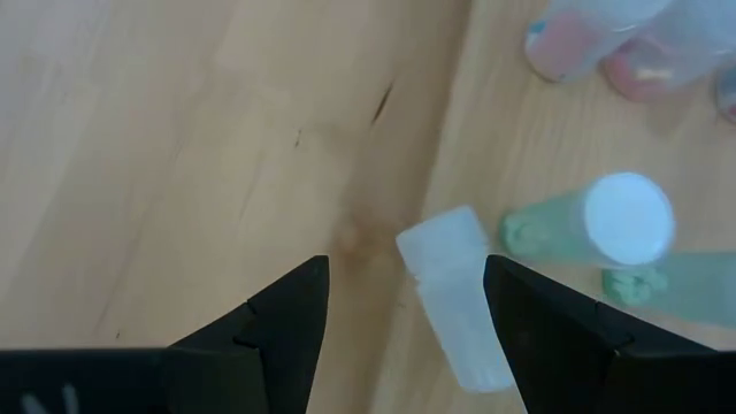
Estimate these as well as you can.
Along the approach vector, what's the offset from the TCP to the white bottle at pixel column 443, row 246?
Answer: 1.8 in.
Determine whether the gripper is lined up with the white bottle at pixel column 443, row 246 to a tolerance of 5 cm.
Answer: yes
